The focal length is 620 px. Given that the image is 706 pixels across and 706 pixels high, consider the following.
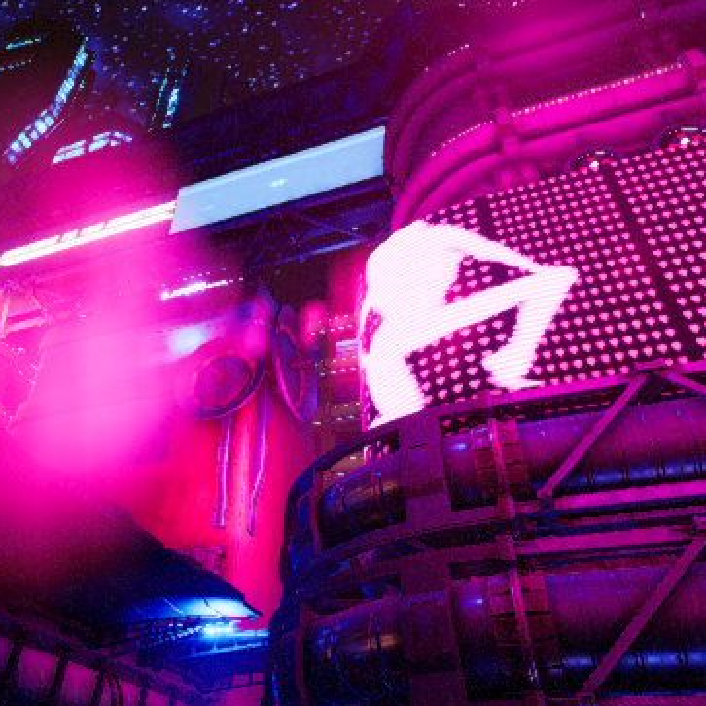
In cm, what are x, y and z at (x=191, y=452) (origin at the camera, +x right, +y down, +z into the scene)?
(-682, 408, 2547)

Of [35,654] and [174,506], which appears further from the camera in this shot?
[174,506]

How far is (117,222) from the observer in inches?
1343

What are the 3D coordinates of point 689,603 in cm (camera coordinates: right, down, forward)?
(409, 308, 835)

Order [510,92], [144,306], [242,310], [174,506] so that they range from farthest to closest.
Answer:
[144,306]
[242,310]
[174,506]
[510,92]

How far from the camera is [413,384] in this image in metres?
13.9

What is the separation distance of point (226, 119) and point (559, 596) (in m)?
31.6

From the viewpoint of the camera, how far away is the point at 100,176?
33.9 metres

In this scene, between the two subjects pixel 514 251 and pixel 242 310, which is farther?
pixel 242 310

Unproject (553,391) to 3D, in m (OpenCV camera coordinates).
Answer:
(3.23, 0.61, 10.74)

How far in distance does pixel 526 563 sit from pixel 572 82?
17011 millimetres

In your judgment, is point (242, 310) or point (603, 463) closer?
point (603, 463)

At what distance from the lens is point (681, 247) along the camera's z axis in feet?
44.1

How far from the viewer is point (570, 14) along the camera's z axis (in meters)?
20.8

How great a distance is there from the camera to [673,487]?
30.8ft

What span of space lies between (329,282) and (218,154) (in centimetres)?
3785

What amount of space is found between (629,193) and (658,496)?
7975mm

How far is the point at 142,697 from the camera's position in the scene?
53.1 ft

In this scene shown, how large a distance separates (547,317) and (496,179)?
668cm

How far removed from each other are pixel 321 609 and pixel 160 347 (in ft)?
61.6

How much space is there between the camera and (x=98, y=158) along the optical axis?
35544 millimetres

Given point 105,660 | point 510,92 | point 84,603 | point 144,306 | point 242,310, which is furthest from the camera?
point 144,306

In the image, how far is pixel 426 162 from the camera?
64.6 ft
